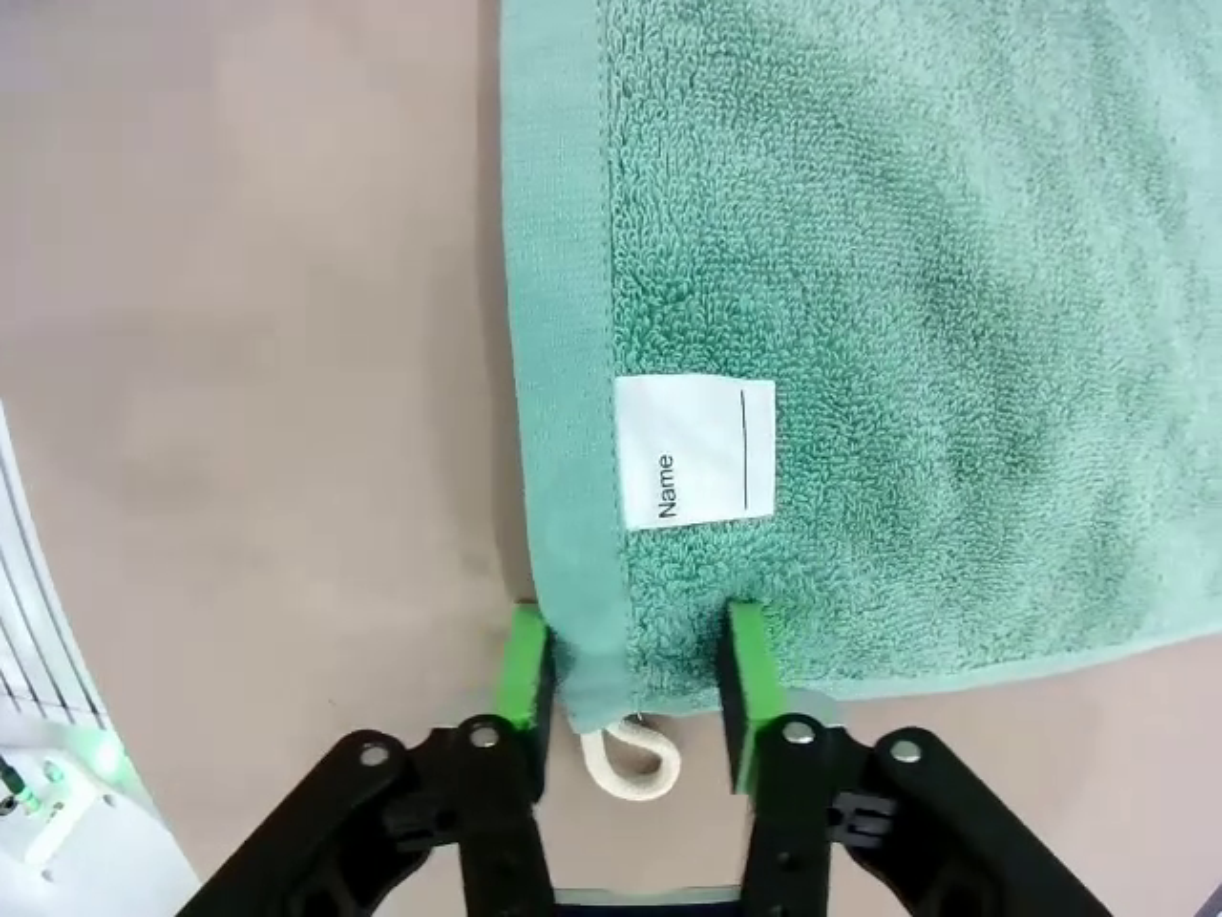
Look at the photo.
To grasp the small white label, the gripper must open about 31 millimetres.
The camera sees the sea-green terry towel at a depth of 123 millimetres.
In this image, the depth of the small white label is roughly 137 millimetres.
